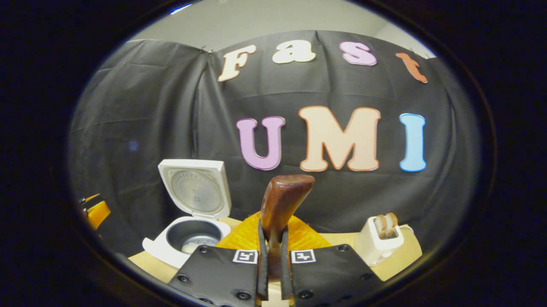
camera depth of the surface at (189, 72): 755 millimeters
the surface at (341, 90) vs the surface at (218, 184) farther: The surface at (341, 90)
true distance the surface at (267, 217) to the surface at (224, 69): 936 millimeters
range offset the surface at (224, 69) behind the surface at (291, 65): 123 millimeters
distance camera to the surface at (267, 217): 94 millimeters
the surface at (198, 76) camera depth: 722 millimeters
